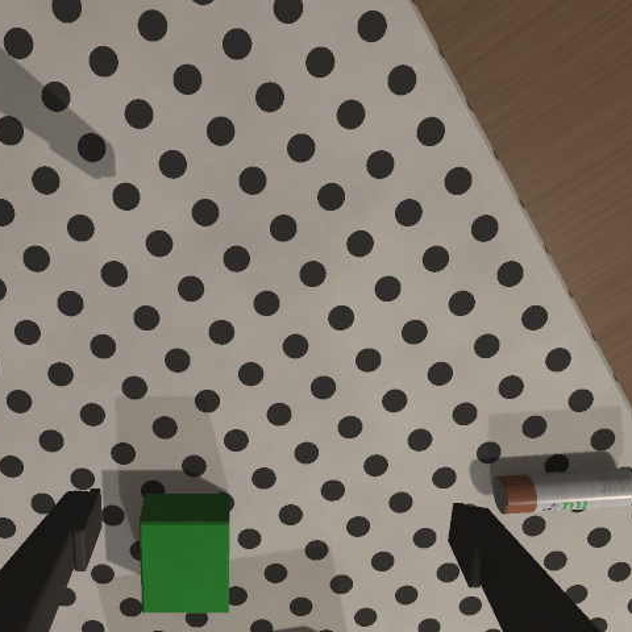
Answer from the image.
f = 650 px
Distance from the jaw tips to the block along the approach axis?
(A) 20.3 cm (B) 8.4 cm (C) 13.1 cm (D) 31.4 cm
B
find the forward offset of the battery from the fingertips along the gripper's pointing direction
(A) 14.3 cm (B) 9.8 cm
B
Operator check: the block left or right of TCP?
(A) right (B) left
B
